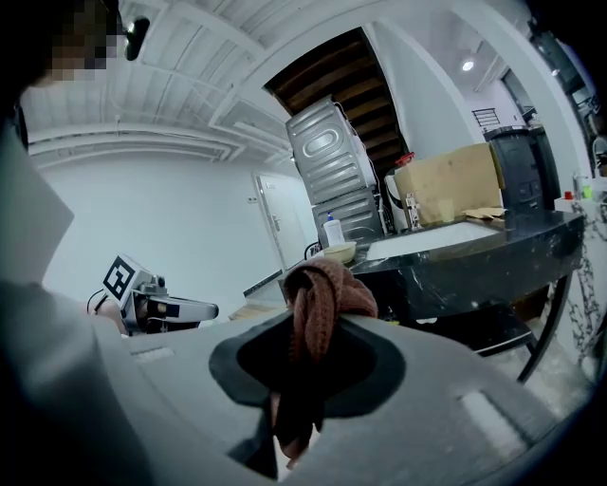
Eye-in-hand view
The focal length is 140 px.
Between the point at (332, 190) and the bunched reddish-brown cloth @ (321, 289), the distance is 42.9 inches.
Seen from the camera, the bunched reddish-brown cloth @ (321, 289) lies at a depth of 3.4 inches.
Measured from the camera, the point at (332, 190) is 42.4 inches away.
